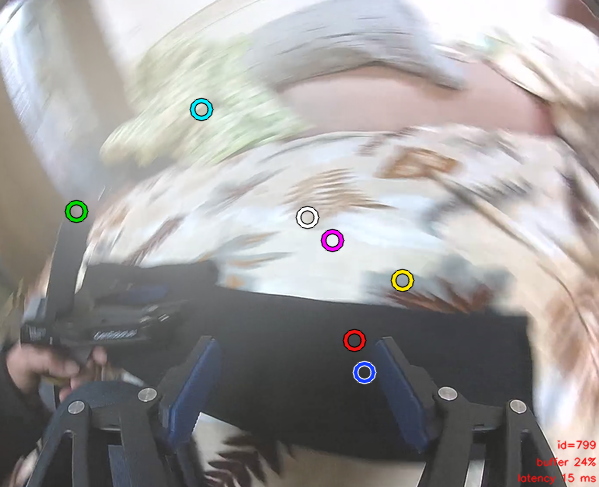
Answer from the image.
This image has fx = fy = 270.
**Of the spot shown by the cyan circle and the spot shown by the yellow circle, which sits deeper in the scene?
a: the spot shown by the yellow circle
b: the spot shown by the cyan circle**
b: the spot shown by the cyan circle

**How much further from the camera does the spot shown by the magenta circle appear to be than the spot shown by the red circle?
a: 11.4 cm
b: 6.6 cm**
a: 11.4 cm

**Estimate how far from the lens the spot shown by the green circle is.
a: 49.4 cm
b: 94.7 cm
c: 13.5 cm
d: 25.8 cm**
b: 94.7 cm

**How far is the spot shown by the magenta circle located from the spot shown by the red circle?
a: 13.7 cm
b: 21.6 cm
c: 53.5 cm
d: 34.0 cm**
a: 13.7 cm

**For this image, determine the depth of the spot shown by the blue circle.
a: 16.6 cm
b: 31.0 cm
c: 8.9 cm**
a: 16.6 cm

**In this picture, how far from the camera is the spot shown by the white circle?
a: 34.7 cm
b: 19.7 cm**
a: 34.7 cm

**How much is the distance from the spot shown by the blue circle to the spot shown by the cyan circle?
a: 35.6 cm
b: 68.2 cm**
b: 68.2 cm

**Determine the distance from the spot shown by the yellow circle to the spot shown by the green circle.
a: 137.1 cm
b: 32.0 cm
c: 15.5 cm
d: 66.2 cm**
a: 137.1 cm

